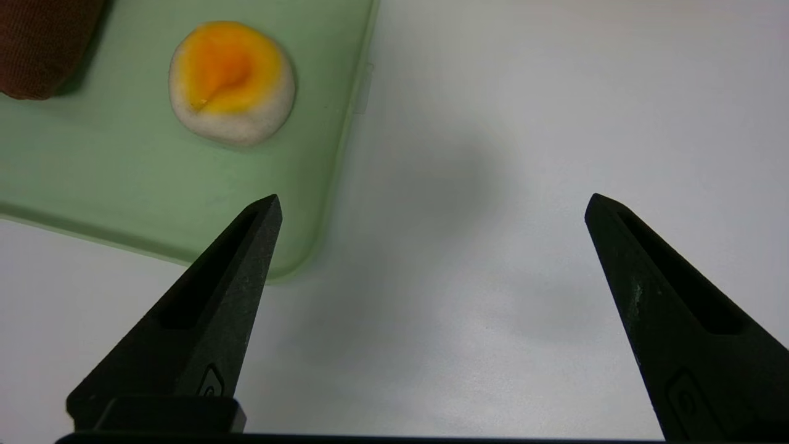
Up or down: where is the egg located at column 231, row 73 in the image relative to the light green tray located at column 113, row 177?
up
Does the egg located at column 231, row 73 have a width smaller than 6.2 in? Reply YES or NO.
YES
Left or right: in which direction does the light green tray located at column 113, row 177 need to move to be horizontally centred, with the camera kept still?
right
